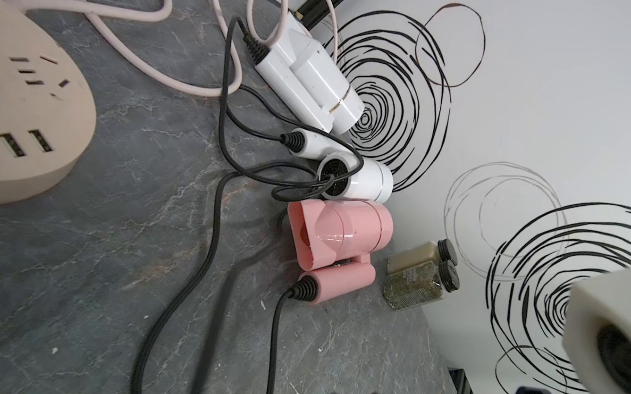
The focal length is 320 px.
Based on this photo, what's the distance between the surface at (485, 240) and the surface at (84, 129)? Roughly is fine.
It comes to 0.56 meters.
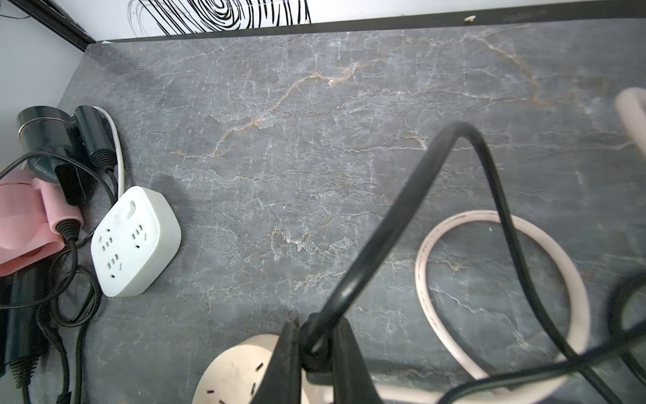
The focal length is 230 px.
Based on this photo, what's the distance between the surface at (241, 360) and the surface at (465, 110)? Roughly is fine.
It comes to 0.26 meters.
